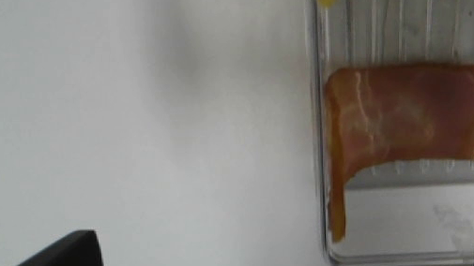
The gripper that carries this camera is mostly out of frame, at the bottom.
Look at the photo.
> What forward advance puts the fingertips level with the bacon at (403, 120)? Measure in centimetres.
It's 9 centimeters.
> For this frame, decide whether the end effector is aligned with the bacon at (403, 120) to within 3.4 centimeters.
nope
